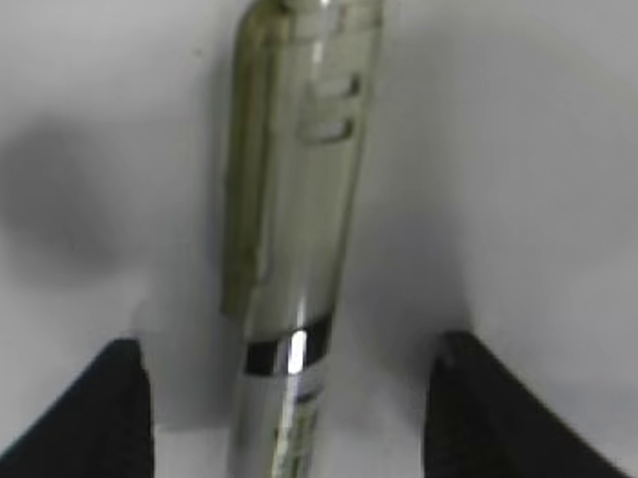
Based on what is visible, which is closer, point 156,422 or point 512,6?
point 512,6

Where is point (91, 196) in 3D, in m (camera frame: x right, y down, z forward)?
(-0.029, -0.005, 0.112)

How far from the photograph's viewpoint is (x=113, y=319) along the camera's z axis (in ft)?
0.398

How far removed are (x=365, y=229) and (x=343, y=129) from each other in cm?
1.9

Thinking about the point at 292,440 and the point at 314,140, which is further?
the point at 292,440

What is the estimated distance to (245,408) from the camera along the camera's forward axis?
11.5 centimetres

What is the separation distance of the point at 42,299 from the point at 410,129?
0.055m

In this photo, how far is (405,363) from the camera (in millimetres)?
120

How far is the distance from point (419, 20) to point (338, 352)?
0.153 ft

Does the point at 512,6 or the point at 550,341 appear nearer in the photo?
the point at 512,6

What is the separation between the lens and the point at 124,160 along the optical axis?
0.109 metres

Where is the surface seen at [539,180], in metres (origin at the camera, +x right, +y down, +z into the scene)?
(0.026, -0.007, 0.105)

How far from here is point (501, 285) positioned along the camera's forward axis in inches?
4.45

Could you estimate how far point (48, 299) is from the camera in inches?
4.75

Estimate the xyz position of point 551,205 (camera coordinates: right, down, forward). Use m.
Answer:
(0.028, -0.004, 0.107)

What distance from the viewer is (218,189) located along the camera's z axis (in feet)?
0.358

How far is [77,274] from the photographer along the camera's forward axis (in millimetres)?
118

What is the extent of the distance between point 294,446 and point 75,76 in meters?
0.054

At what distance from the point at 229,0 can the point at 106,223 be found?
0.112 ft

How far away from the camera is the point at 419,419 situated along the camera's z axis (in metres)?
0.125
